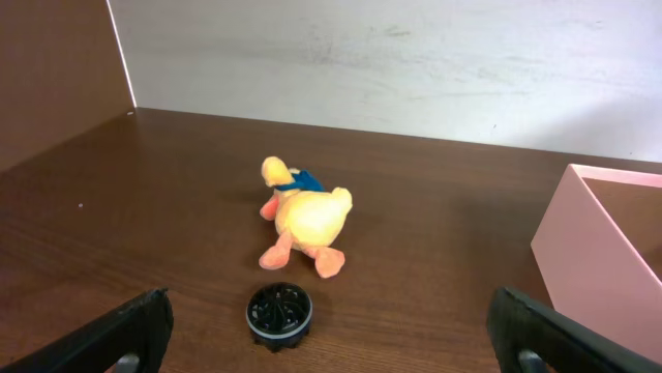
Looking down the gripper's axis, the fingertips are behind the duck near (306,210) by 8.2 in.
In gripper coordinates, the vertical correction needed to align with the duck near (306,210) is 3.5 in down.
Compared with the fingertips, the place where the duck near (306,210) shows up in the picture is higher.
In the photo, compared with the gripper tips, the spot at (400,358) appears lower.
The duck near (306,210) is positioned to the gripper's left.
